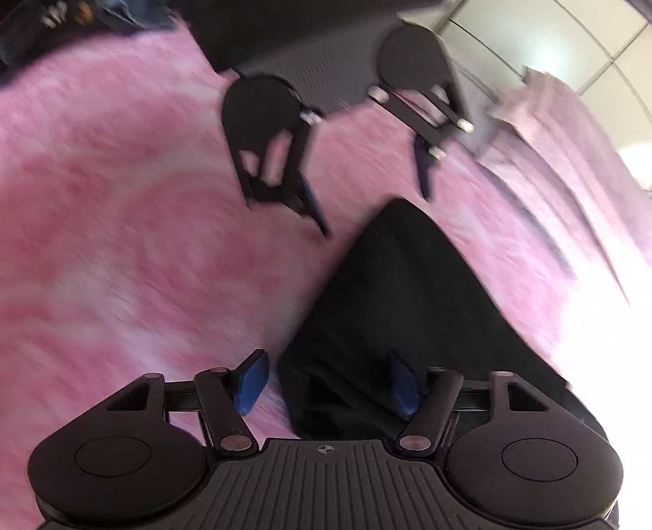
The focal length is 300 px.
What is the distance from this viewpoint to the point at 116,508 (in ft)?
0.113

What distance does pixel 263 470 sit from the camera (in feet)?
0.171

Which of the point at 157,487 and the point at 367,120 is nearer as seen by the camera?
the point at 157,487

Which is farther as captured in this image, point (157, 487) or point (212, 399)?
point (212, 399)

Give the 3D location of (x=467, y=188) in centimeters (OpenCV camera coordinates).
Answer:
(19.3, -13.6, 35.8)

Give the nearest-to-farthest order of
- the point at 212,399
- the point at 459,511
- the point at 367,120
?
the point at 459,511 < the point at 212,399 < the point at 367,120

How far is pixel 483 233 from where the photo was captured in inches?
12.86

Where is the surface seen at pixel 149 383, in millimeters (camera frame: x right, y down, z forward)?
(-54, 29, 84)

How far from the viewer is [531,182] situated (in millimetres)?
399

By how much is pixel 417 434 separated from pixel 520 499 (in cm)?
3.0

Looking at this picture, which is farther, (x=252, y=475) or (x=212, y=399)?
(x=212, y=399)

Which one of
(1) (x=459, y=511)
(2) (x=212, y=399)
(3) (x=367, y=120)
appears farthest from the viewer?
(3) (x=367, y=120)

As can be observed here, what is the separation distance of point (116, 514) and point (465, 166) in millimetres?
484

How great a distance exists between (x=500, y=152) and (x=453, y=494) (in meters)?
0.511

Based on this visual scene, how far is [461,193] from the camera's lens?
344mm

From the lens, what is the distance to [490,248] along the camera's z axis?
1.057 feet

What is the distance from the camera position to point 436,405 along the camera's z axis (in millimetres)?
75

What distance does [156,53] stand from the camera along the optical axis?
0.227 meters

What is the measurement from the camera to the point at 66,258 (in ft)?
0.526

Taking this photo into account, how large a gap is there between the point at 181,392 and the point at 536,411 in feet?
0.350

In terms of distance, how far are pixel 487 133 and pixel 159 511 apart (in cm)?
56.2

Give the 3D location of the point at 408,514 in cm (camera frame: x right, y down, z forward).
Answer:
(1.5, 3.7, 4.0)
